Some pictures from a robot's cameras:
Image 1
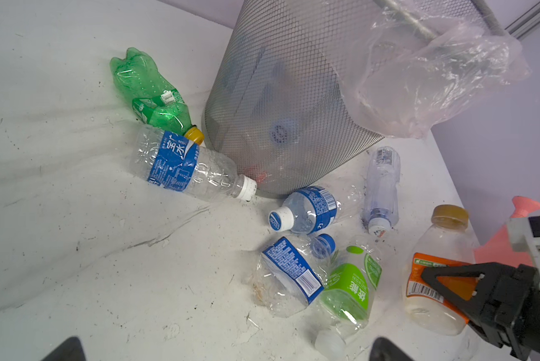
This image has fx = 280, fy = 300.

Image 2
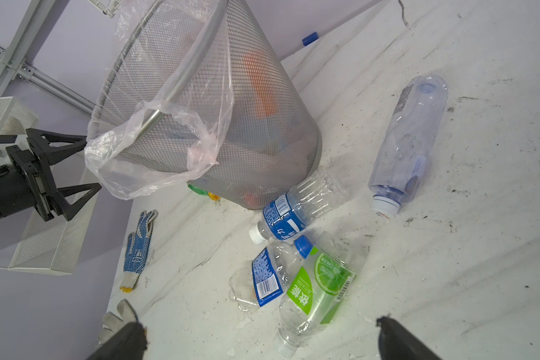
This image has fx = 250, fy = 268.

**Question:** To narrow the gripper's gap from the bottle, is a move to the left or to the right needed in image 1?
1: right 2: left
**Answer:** 2

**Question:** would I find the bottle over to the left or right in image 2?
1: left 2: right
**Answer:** 2

